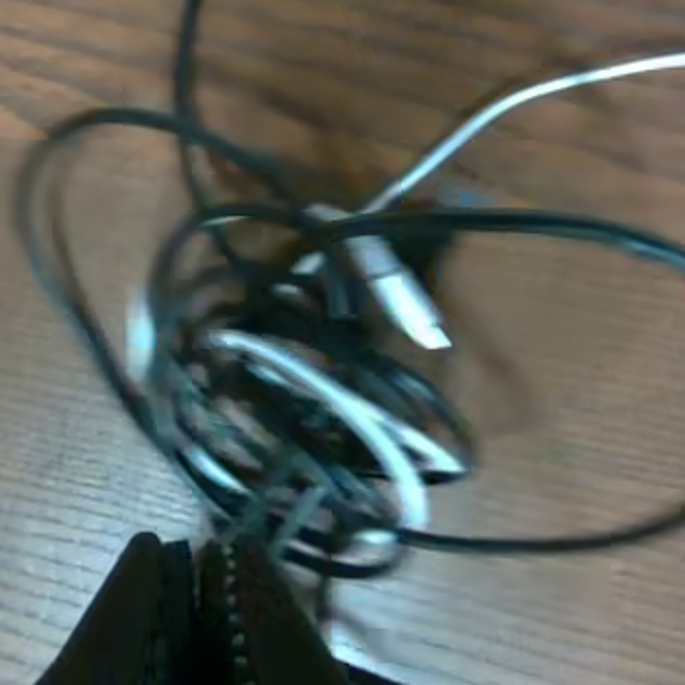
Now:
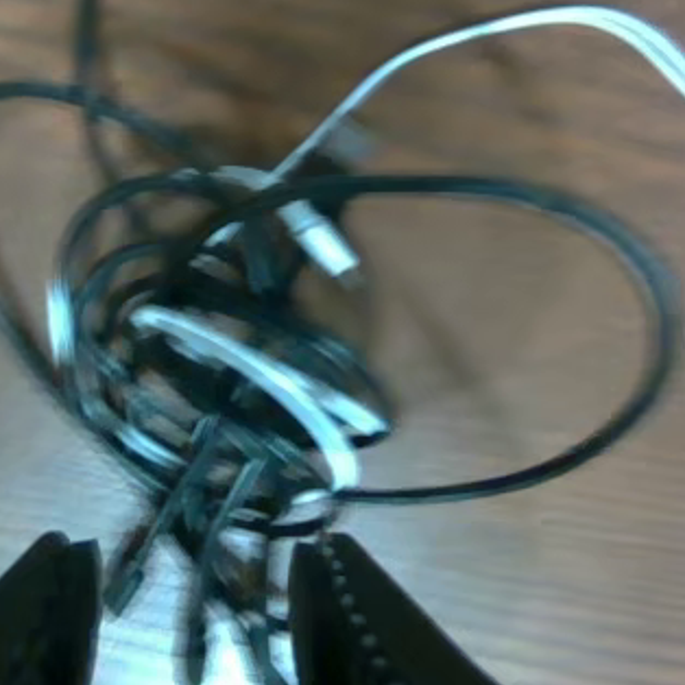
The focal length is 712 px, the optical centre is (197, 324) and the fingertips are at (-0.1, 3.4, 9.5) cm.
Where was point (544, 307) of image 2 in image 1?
[624, 352]
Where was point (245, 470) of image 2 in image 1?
[304, 500]
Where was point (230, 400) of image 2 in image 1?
[303, 428]
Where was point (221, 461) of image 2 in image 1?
[286, 489]
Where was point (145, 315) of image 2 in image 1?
[224, 338]
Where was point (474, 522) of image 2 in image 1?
[544, 568]
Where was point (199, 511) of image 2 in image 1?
[261, 538]
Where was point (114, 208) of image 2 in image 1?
[202, 233]
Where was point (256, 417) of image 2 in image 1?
[327, 448]
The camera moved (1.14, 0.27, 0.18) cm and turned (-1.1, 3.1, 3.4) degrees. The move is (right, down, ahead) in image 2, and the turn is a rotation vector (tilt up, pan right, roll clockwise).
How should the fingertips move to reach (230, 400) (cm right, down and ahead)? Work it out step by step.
Match in image 1: (303, 428)
Lens distortion: small
With the camera's turn undone = (303, 428) rotated by (1.1, -3.1, -3.4) degrees = (269, 408)
Shift in x = 269 − 230 = 39 px
Pixels from centre = 269 − 197 = 72 px
Depth = (focal length × move right − pixels from centre × move ahead) ÷ shift = (712 × 1.14 − 72 × 0.18) ÷ 39 = (811.68 − 12.96) ÷ 39 = 798.72 ÷ 39 = 20.5 cm
Right of the camera = (x − centre x) × depth ÷ focal length = (230 − 197) × 20.5 ÷ 712 = 1.0 cm
Down from the camera = (y − centre y) × depth ÷ focal length = (400 − 324) × 20.5 ÷ 712 = 2.2 cm
From the fingertips = (right, down, depth) − fingertips = (1.0, 2.2, 20.5) − (-0.1, 3.4, 9.5) = (1.1, -1.2, 11.0) cm
Between the fingers? no
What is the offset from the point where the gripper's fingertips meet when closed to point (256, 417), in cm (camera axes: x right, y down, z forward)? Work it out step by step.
Match in image 1: (327, 448)
Lens distortion: small
With the camera's turn undone = (327, 448) rotated by (1.1, -3.1, -3.4) degrees = (294, 426)
Shift in x = 294 − 256 = 38 px
Pixels from centre = 294 − 197 = 97 px
Depth = (focal length × move right − pixels from centre × move ahead) ÷ shift = (712 × 1.14 − 97 × 0.18) ÷ 38 = (811.68 − 17.46) ÷ 38 = 794.22 ÷ 38 = 20.9 cm
Right of the camera = (x − centre x) × depth ÷ focal length = (256 − 197) × 20.9 ÷ 712 = 1.7 cm
Down from the camera = (y − centre y) × depth ÷ focal length = (417 − 324) × 20.9 ÷ 712 = 2.7 cm
From the fingertips = (right, down, depth) − fingertips = (1.7, 2.7, 20.9) − (-0.1, 3.4, 9.5) = (1.8, -0.7, 11.4) cm
Between the fingers? no
